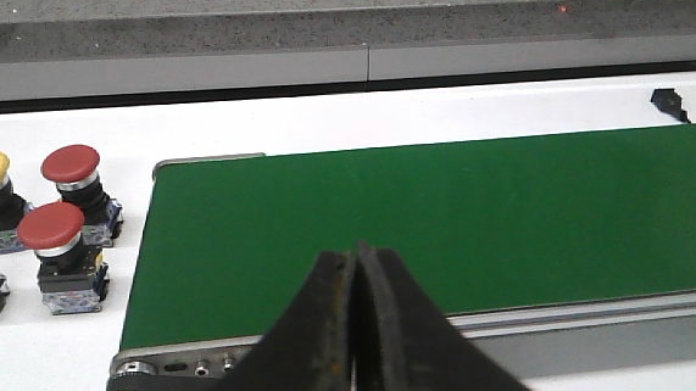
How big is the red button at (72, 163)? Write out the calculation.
Real span ≈ 3.7 cm
Edges: (43, 163), (98, 163)
Apparent span = 98 − 43 = 55 px
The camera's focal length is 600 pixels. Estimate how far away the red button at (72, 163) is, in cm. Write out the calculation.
Distance from the camera = focal length × real span ÷ apparent span = 600 × 3.7 ÷ 55 = 40.4 cm
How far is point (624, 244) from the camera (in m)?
0.363
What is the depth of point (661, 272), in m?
0.346
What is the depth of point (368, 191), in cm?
40.3
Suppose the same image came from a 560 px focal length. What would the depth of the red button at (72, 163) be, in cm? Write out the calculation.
Distance from the camera = focal length × real span ÷ apparent span = 560 × 3.7 ÷ 55 = 37.7 cm
